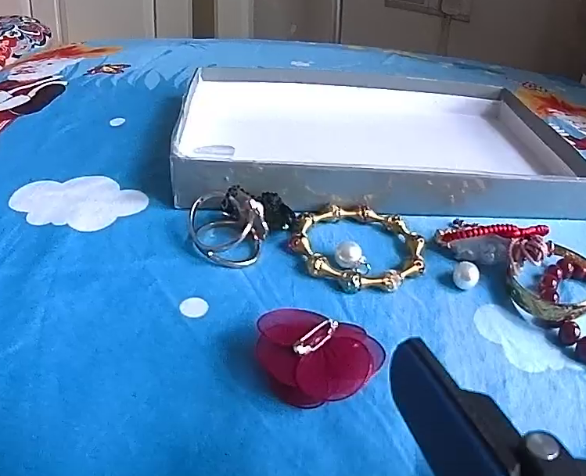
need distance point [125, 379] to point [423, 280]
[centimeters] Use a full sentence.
Between point [125, 379] and point [423, 280], the distance is 15.1 centimeters.
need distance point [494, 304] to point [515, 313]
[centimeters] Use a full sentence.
Between point [494, 304] and point [515, 313], the distance is 1.2 centimeters.
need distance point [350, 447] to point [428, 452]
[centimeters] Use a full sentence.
Between point [350, 447] and point [428, 452], the distance is 7.4 centimeters.
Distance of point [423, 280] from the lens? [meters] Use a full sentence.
The z-distance from the camera to point [423, 280] is 0.243 meters.
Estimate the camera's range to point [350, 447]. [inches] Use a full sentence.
Measured from the camera, point [350, 447] is 6.5 inches away.
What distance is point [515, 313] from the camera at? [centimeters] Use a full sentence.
The depth of point [515, 313] is 22.7 centimeters.
